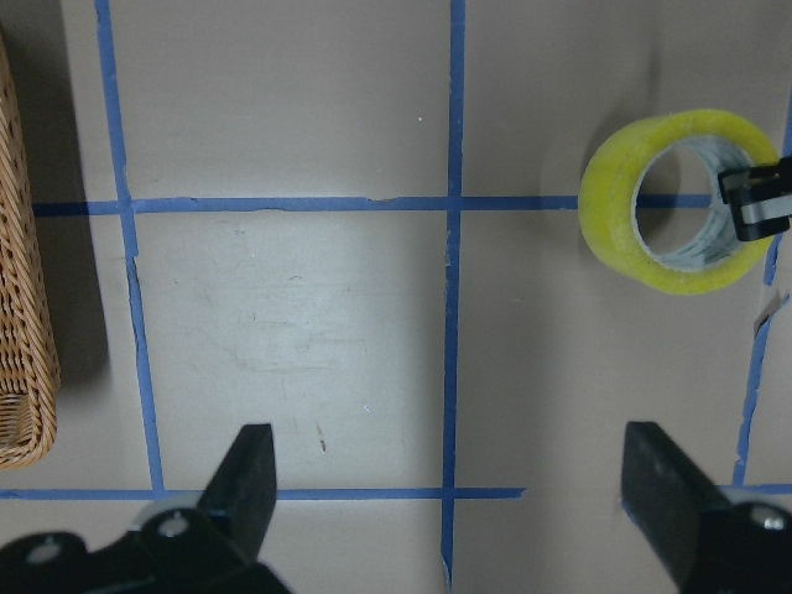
**In the end effector's frame, what displacement reaches the tape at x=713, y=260 (inches)? Format: JSON Count right and up and forward as positive.**
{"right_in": 7.2, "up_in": 0.6, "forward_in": 9.0}

